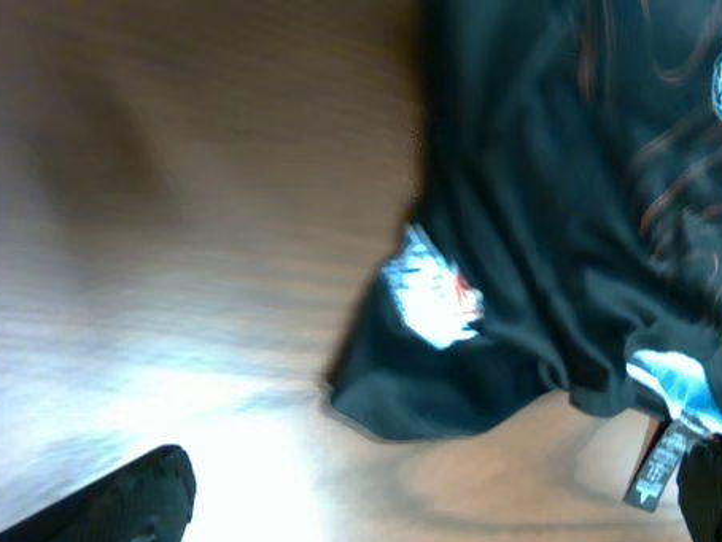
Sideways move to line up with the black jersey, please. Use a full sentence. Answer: The left/right displacement of the black jersey relative to the tool tip is 0.115 m right.
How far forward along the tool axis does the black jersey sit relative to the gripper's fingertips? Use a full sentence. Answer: For the fingertips to be even with the black jersey, the arm must advance 0.171 m.
